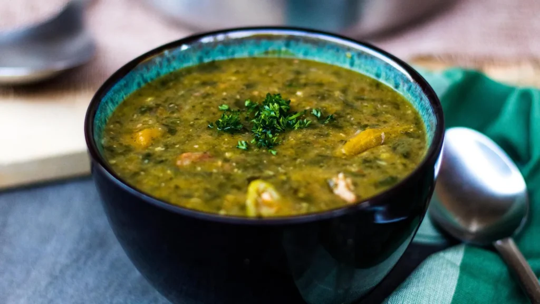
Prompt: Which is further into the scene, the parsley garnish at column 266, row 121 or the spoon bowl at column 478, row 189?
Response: the spoon bowl

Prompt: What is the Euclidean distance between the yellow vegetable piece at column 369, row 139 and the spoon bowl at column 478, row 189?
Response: 7.8cm

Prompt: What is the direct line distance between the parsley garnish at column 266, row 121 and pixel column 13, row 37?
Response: 20.1cm

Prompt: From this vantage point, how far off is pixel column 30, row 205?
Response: 36.2cm

